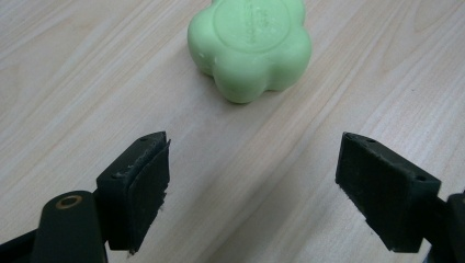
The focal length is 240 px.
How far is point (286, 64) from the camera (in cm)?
11.4
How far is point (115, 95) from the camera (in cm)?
14.6
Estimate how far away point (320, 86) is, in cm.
14.5
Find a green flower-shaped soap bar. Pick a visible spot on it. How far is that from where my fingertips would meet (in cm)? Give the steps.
Where the fingertips would meet: at (252, 147), depth ≈ 11.4 cm
Green flower-shaped soap bar: at (249, 38), depth ≈ 11.3 cm
Forward = object depth - fingertip depth = 11.3 - 11.4 = -0.1 cm
Right of the fingertips ≈ -0.2 cm
Down from the fingertips ≈ -5.1 cm
Straight-line distance = √(forward² + right² + down²) = √((-0.1)² + (-0.2)² + (-5.1)²) = 5.1 cm
